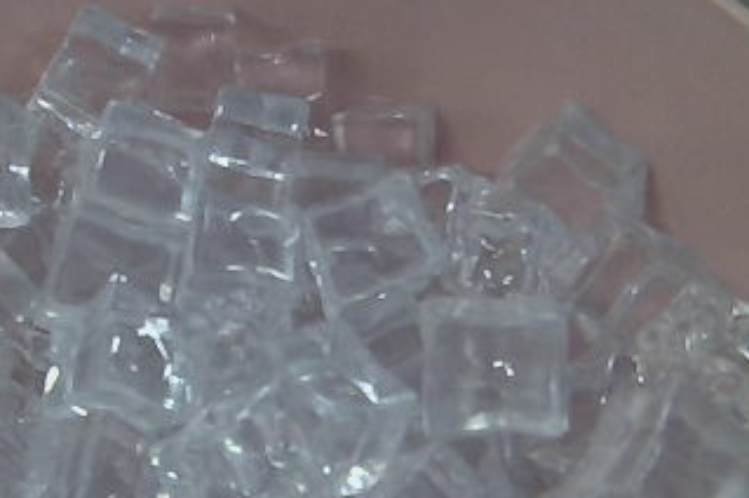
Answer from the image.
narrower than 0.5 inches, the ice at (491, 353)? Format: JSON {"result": false}
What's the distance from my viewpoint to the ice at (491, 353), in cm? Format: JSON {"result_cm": 19.2}
